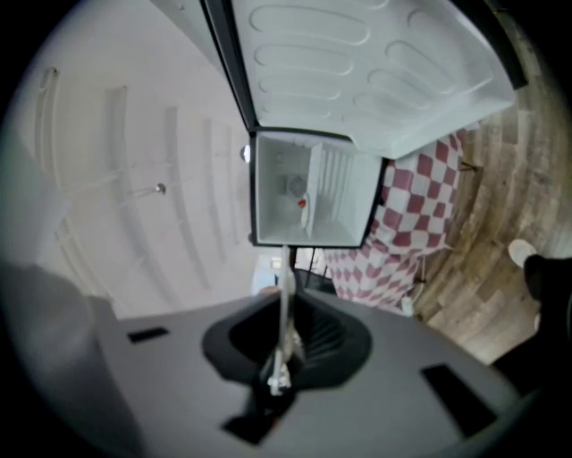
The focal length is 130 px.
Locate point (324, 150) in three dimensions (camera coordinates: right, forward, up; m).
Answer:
(0.159, 0.536, 0.332)

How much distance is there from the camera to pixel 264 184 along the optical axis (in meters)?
0.482

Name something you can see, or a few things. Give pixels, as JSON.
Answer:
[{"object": "plate", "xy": [288, 309]}]

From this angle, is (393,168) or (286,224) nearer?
(393,168)

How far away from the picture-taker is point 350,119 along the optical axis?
240mm

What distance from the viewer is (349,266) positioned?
2.189ft

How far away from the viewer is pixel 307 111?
0.238 m

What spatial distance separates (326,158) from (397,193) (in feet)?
1.080

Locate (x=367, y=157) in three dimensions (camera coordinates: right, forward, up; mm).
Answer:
(299, 434, 258)

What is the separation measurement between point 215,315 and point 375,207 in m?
0.550

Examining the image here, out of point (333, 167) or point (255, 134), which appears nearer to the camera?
point (255, 134)

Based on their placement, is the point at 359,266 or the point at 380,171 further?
the point at 359,266

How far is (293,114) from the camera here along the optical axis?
9.86 inches

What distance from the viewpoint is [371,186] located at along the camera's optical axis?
0.432 meters

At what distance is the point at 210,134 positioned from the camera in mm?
2891

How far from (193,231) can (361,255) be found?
4011 millimetres

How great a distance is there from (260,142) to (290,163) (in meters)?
0.224

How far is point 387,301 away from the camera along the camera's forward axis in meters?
0.608
